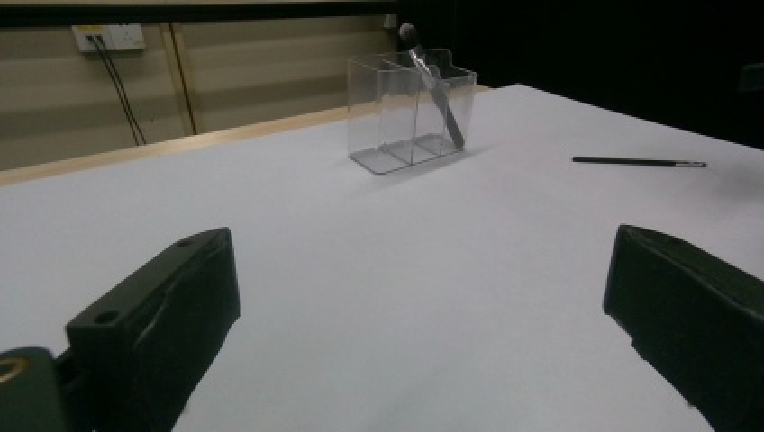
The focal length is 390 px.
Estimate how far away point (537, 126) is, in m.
0.522
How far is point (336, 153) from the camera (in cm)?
42.2
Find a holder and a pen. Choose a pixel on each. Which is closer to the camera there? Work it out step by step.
Holder: at (409, 108), depth ≈ 36.6 cm
Pen: at (653, 162), depth ≈ 43.4 cm
Comparison: 36.6 < 43.4
Closer to the camera: holder
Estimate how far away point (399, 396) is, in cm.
19.0
